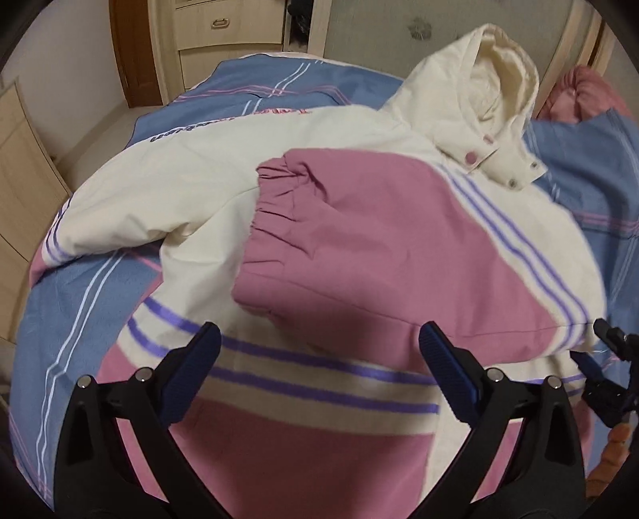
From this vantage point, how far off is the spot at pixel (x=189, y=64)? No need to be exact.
62 cm.

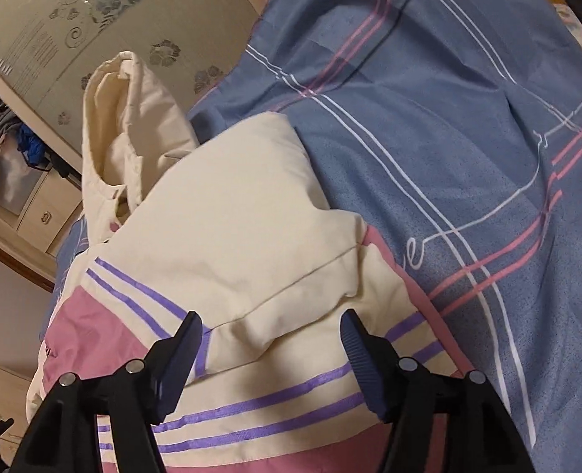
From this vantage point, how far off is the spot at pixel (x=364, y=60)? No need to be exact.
28 cm.

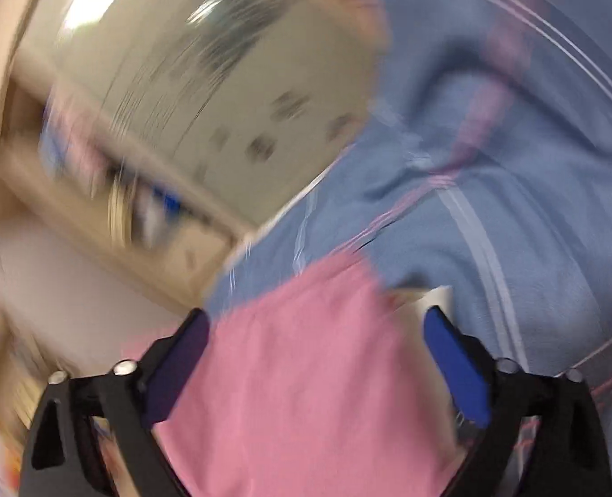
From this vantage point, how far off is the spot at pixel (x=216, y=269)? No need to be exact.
121 cm.

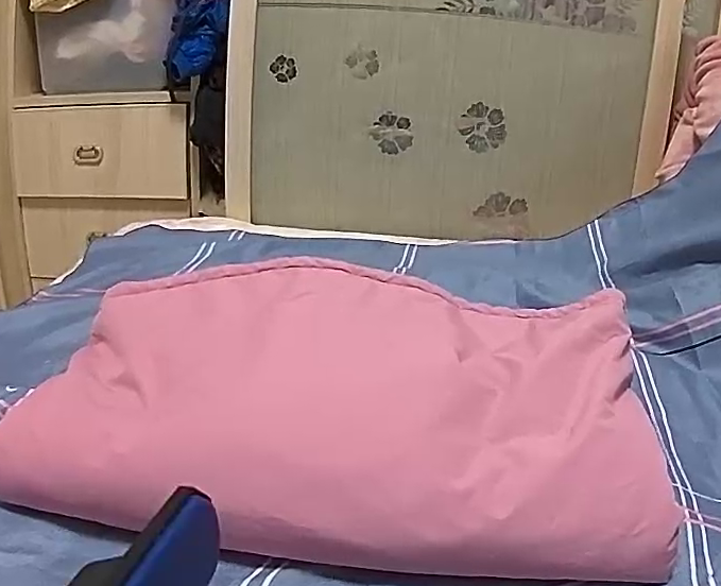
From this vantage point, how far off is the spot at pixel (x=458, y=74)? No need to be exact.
108 cm.

